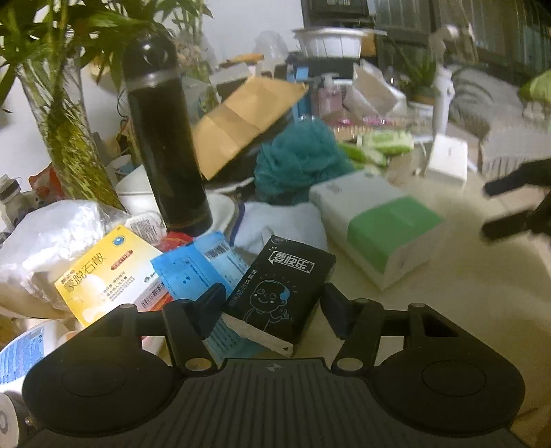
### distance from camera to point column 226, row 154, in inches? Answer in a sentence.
Point column 226, row 154 appears at a camera distance of 13.0 in.

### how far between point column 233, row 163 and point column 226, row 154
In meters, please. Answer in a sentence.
In the real scene, point column 233, row 163 and point column 226, row 154 are separated by 0.035 m, point to point.

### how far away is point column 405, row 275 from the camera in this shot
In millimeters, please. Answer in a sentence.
Seen from the camera, point column 405, row 275 lies at a depth of 230 mm.

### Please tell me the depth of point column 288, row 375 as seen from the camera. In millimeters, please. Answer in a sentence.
The estimated depth of point column 288, row 375 from the camera is 55 mm.

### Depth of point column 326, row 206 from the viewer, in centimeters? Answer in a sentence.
Along the camera's viewing axis, point column 326, row 206 is 26.0 cm out.

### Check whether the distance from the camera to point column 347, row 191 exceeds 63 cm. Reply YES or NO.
NO

